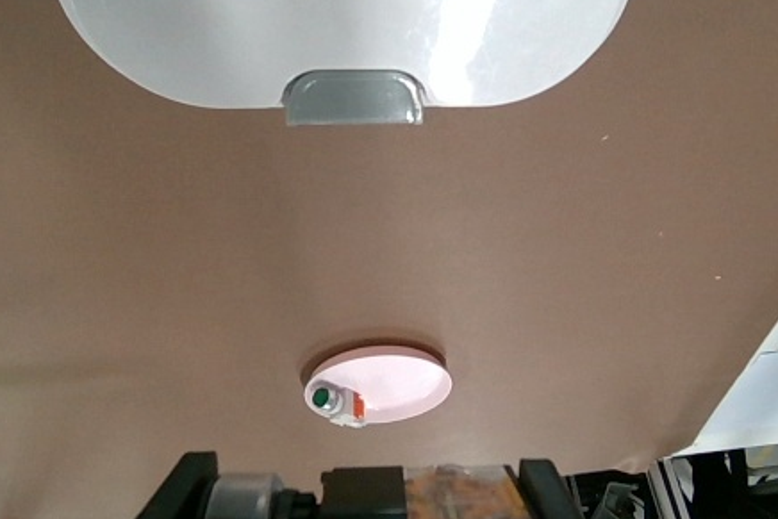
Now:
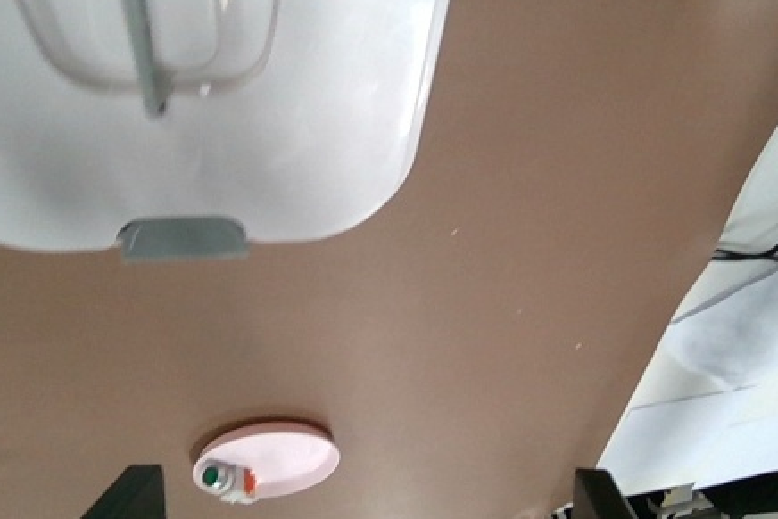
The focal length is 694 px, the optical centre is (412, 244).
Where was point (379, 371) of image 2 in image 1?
[502, 295]
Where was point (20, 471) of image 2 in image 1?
[138, 381]
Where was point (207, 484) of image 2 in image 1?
[318, 405]
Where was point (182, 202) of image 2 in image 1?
[362, 49]
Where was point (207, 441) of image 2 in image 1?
[320, 361]
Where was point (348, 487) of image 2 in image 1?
[456, 418]
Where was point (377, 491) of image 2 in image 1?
[483, 425]
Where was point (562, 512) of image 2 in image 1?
[669, 460]
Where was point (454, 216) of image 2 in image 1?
[608, 119]
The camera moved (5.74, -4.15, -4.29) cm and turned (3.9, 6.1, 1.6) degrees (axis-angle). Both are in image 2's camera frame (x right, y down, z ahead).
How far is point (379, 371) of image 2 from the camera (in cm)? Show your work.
Match in image 1: (502, 295)
Lens distortion: small
Without the rotation = (502, 295) rotated by (-3.9, -6.1, -1.6) degrees = (430, 341)
Disparity in x = 430 − 379 = 51 px
Pixels from centre = 430 − 412 = 18 px
Depth = (focal length × move right − pixels from centre × move ahead) ÷ disparity = (694 × 5.74 − 18 × (-4.29)) ÷ 51 = (3983.56 − (-77.22)) ÷ 51 = 4060.78 ÷ 51 = 79.6 cm
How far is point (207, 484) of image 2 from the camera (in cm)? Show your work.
Match in image 1: (318, 405)
Lens distortion: small
Without the rotation = (318, 405) rotated by (-3.9, -6.1, -1.6) degrees = (244, 463)
Disparity in x = 244 − 207 = 37 px
Pixels from centre = 244 − 412 = -168 px
Depth = (focal length × move right − pixels from centre × move ahead) ÷ disparity = (694 × 5.74 − (-168) × (-4.29)) ÷ 37 = (3983.56 − 720.72) ÷ 37 = 3262.84 ÷ 37 = 88.2 cm
